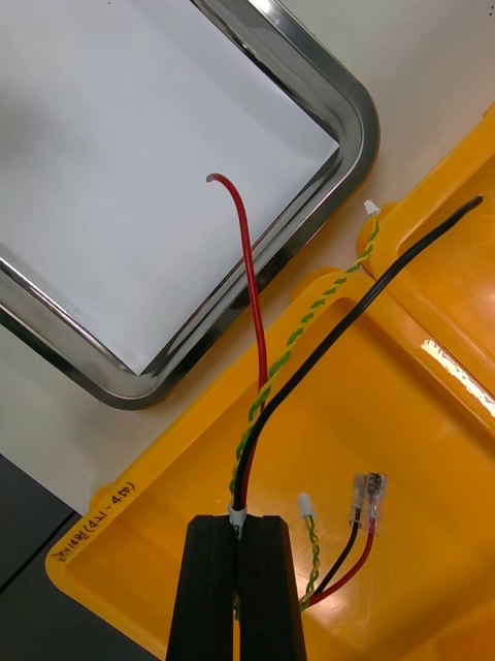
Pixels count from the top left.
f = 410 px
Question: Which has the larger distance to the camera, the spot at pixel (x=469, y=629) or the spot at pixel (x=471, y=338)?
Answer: the spot at pixel (x=469, y=629)

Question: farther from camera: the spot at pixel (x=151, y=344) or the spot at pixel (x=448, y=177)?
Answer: the spot at pixel (x=151, y=344)

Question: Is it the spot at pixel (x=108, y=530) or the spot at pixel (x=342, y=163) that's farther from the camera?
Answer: the spot at pixel (x=108, y=530)

